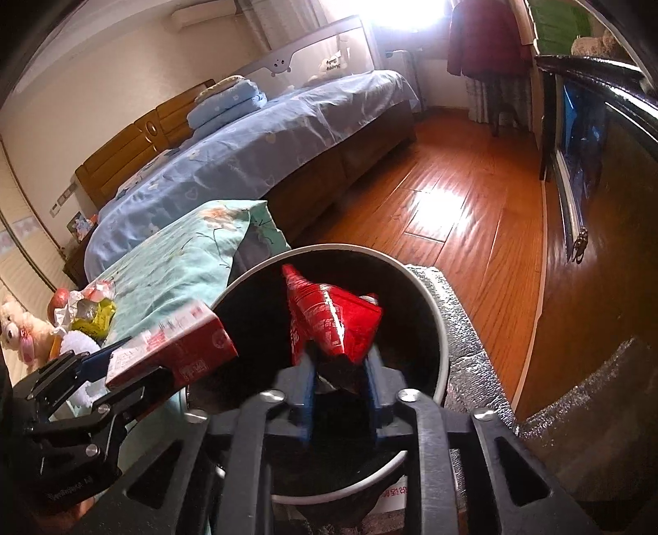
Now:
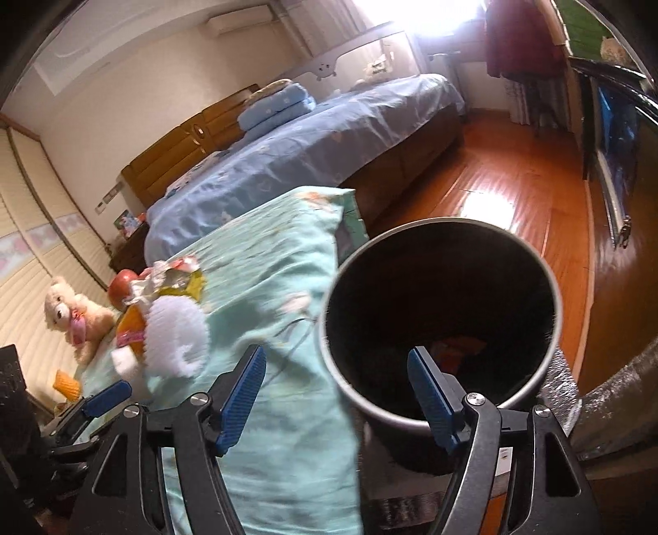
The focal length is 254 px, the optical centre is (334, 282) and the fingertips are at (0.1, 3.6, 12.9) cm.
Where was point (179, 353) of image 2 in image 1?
[81, 388]
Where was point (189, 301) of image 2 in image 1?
[87, 338]
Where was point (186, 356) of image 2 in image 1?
[87, 390]
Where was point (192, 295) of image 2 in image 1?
[98, 326]
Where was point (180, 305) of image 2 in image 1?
[78, 344]
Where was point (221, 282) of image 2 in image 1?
[125, 310]
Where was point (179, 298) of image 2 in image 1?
[80, 335]
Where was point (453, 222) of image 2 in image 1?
[347, 250]
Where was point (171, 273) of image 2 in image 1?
[83, 303]
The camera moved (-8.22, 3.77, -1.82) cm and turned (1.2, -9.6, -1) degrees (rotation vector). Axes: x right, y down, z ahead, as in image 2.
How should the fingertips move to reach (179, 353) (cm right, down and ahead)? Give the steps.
Match in image 1: (81, 388)
Lens distortion: too large to triangulate
Depth ≈ 18.7 cm
Right of the camera ≈ -13.7 cm
Down from the camera ≈ 6.2 cm
Offset = (right, down, depth) − fingertips = (-13.7, 6.2, 18.7) − (0.1, 3.6, 12.9) = (-13.8, 2.6, 5.8) cm
Would closing now pinch that exact spot? no
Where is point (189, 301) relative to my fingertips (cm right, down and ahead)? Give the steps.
Match in image 1: (87, 338)
Lens distortion: too large to triangulate
Depth ≈ 21.1 cm
Right of the camera ≈ -13.6 cm
Down from the camera ≈ 1.8 cm
Offset = (right, down, depth) − fingertips = (-13.6, 1.8, 21.1) − (0.1, 3.6, 12.9) = (-13.7, -1.8, 8.2) cm
Would closing now pinch that exact spot? no
